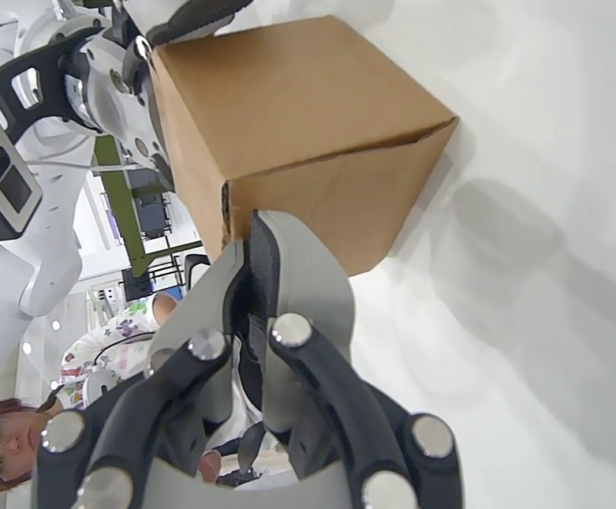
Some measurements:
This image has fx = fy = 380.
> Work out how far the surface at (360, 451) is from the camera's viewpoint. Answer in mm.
I'd estimate 66mm.
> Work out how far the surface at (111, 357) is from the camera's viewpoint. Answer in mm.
I'd estimate 855mm.
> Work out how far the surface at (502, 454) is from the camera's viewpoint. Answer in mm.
I'd estimate 155mm.
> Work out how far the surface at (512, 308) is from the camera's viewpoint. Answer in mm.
I'd estimate 128mm.
